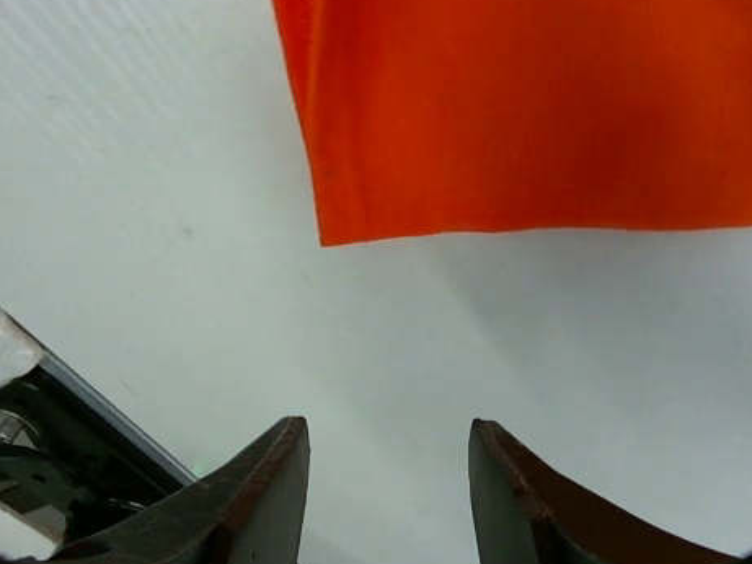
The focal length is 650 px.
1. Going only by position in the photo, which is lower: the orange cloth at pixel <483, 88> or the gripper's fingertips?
The gripper's fingertips.
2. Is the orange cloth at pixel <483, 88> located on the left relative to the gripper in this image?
Nope.
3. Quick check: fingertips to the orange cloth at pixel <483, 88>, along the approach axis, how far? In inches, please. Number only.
2.9
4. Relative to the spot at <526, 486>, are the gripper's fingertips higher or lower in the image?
Higher.
